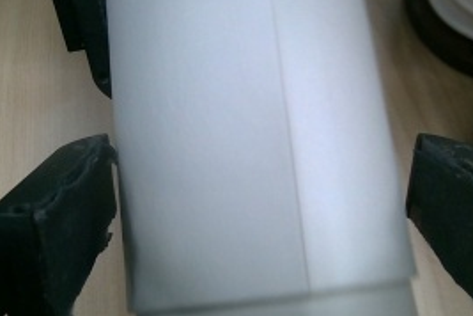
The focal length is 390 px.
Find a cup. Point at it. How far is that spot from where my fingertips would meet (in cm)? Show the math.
Where the fingertips would meet: at (259, 157), depth ≈ 11.2 cm
Cup: at (254, 142), depth ≈ 7.4 cm
Forward = object depth - fingertip depth = 7.4 - 11.2 = -3.8 cm
Right of the fingertips ≈ -0.4 cm
Down from the fingertips ≈ -0.5 cm
Distance = sqrt(forward^2 + right^2 + down^2) = sqrt((-3.8)^2 + (-0.4)^2 + (-0.5)^2) = 3.9 cm
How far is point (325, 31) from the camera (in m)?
0.08
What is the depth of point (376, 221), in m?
0.08
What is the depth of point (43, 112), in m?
0.22
